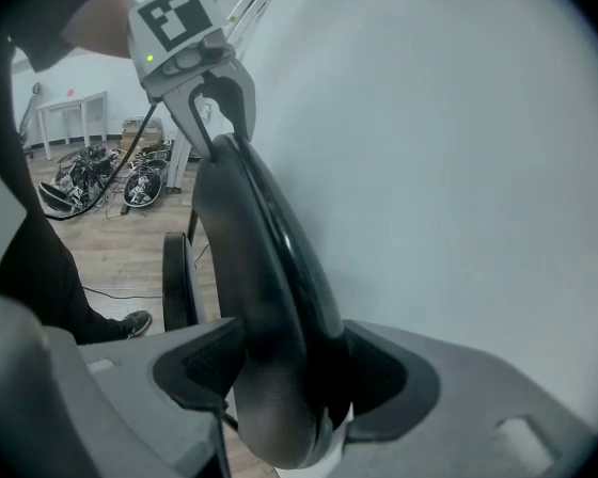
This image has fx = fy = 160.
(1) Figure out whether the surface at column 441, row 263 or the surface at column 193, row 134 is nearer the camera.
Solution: surface at column 441, row 263
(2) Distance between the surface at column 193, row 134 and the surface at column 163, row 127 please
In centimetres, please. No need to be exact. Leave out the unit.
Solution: 245
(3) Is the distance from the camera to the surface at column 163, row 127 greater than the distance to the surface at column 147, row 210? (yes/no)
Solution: yes
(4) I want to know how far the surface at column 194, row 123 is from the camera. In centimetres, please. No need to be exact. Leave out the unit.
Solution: 16
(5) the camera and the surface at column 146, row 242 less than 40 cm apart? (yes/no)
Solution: no
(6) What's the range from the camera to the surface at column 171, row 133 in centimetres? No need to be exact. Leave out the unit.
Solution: 148
